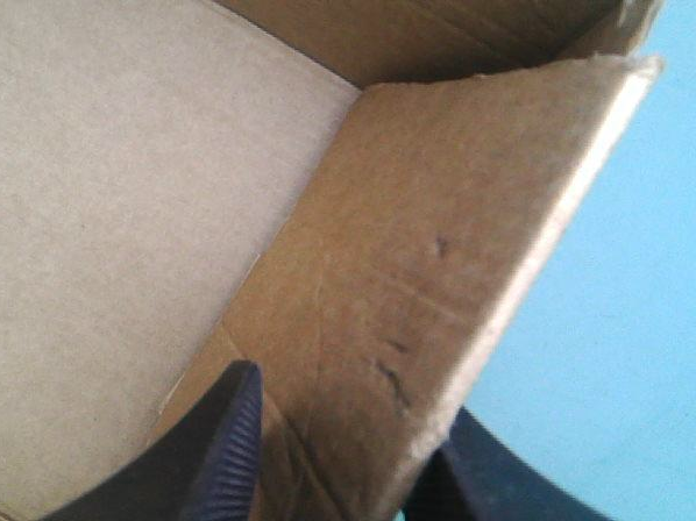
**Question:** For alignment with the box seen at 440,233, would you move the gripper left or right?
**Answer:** I'm going with right.

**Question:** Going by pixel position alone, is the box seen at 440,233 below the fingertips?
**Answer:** No.

